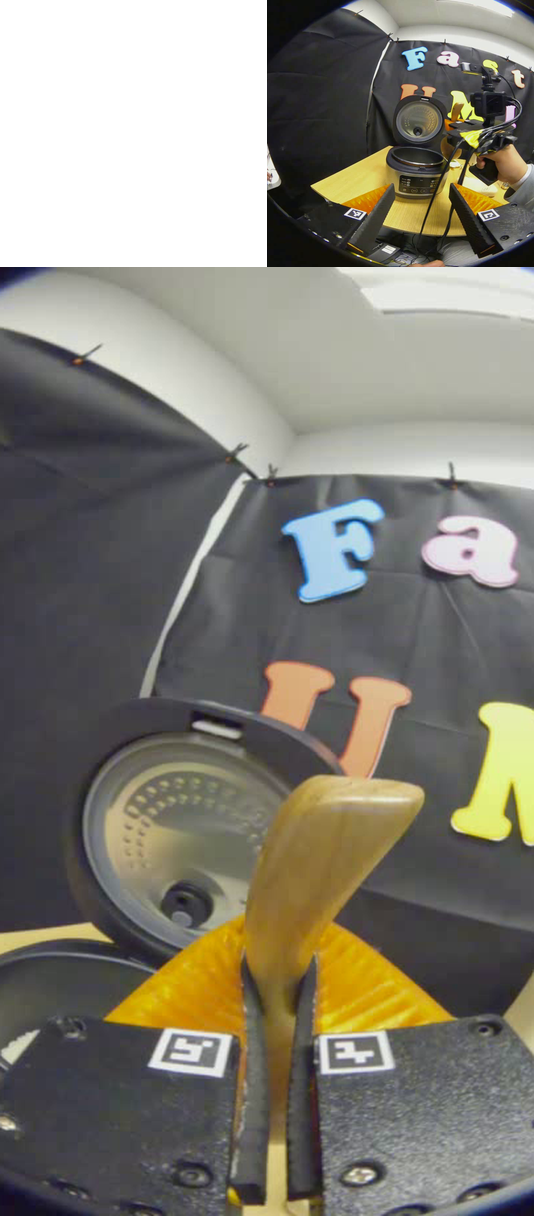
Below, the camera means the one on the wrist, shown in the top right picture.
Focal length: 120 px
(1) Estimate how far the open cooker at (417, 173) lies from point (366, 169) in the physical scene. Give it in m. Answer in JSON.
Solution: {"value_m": 0.278}
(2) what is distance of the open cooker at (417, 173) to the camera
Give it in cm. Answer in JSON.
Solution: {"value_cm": 30.4}
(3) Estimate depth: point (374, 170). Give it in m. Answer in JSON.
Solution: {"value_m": 0.491}
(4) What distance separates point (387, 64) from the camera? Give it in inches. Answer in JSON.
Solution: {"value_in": 38.8}
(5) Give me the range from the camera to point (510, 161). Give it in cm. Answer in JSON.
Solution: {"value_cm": 13.2}
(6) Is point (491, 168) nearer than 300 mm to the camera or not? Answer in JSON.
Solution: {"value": true}
